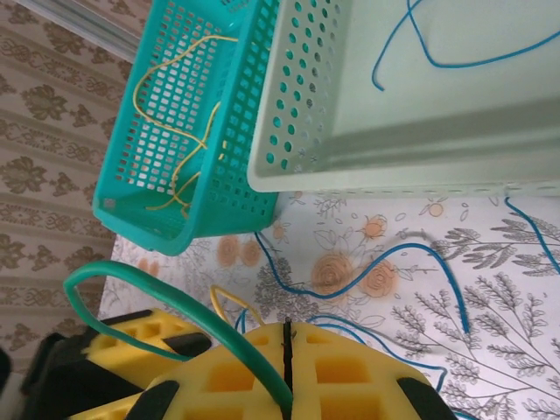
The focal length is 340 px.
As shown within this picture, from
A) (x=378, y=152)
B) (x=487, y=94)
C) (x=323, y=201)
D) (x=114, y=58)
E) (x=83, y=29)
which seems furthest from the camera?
(x=114, y=58)

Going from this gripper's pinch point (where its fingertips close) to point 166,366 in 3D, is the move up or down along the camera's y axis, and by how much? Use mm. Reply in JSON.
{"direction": "down", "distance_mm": 53}

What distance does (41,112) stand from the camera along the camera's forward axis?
627mm

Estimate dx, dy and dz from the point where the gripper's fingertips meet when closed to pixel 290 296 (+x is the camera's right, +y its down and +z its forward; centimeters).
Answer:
(0.6, 4.2, 21.4)

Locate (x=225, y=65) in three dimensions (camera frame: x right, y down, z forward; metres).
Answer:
(-0.082, -0.207, 0.487)

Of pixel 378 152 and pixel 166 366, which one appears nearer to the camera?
pixel 166 366

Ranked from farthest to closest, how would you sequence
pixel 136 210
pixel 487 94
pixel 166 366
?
pixel 136 210 → pixel 487 94 → pixel 166 366

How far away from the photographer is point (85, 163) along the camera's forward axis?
2.230 ft

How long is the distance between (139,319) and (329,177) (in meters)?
0.137

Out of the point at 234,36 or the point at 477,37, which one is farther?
the point at 234,36

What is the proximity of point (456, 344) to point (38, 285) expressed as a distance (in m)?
0.697

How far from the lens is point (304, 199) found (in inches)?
12.71

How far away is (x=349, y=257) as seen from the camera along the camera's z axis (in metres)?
0.273

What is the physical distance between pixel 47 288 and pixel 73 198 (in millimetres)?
175

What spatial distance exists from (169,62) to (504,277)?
447 millimetres

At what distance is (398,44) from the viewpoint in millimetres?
284

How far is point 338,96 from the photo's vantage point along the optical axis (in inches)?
12.35

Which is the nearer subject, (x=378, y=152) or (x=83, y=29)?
(x=378, y=152)

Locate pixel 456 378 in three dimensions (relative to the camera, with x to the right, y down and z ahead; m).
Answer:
(0.103, 0.100, 0.201)

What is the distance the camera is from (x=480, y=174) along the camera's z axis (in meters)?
0.141

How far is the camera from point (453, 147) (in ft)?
0.763

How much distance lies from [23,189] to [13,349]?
284 mm

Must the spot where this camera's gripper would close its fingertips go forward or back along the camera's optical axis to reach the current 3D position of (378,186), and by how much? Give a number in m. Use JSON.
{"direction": "forward", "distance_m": 0.082}

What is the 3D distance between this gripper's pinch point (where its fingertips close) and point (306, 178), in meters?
0.130

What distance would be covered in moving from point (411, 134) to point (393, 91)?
0.045 m

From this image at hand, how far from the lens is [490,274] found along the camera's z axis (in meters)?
0.202

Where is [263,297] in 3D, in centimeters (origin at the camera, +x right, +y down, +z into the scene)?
(-1.8, 8.5, 33.0)
